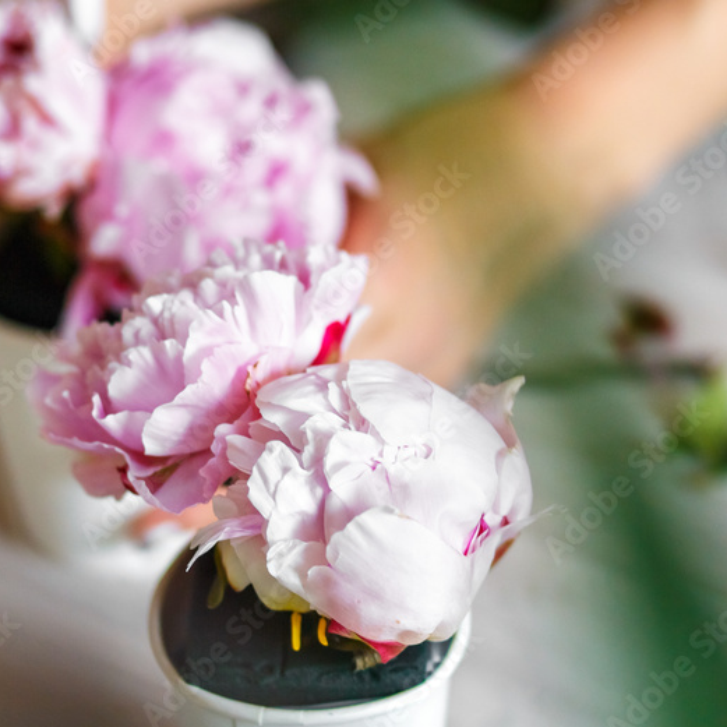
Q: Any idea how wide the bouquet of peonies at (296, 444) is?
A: 12.2 centimeters
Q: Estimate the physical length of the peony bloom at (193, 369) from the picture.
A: 9.5 centimeters
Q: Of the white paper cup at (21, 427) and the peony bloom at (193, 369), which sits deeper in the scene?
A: The white paper cup
